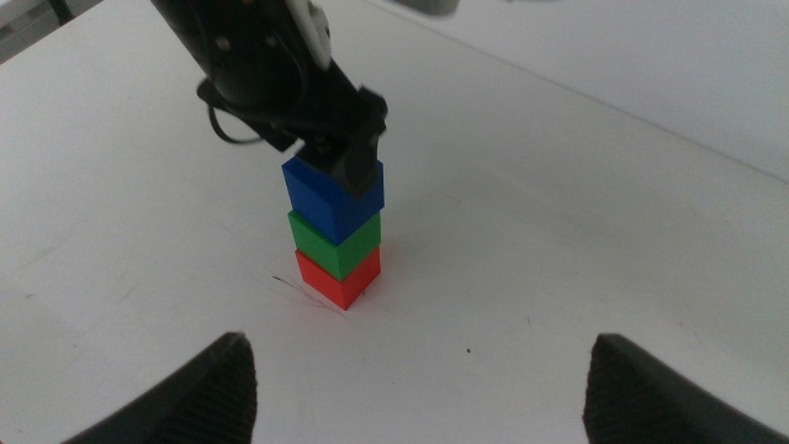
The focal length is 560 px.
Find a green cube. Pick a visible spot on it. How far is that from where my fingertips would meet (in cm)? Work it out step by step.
Where the fingertips would meet: pixel (425, 369), depth ≈ 11.9 cm
Green cube: pixel (338, 258), depth ≈ 41.6 cm
Ahead = object depth - fingertip depth = 41.6 - 11.9 = 29.7 cm
Right of the fingertips ≈ -4.9 cm
Down from the fingertips ≈ -0.4 cm
Total distance = sqrt(ahead^2 + right^2 + down^2) = sqrt(29.7^2 + (-4.9)^2 + (-0.4)^2) = 30.1 cm
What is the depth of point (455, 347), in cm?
47.4
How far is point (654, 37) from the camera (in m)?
0.555
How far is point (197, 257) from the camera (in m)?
0.520
